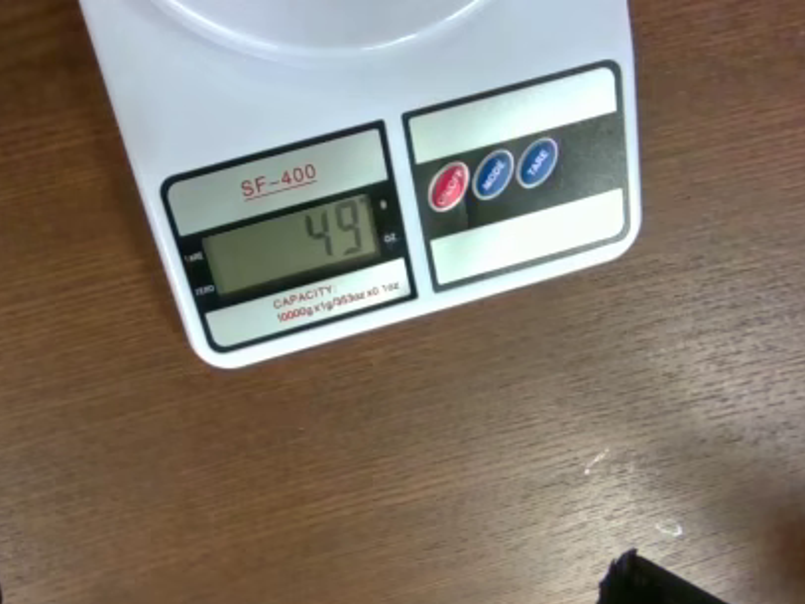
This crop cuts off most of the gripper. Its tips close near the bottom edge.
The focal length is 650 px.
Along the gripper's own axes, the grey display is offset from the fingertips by 0.1 centimetres to the right, 1.9 centimetres up and 12.2 centimetres forward.
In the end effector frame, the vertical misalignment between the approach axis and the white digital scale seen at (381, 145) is 4.5 centimetres up.
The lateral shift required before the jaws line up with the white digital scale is 2.1 centimetres to the right.
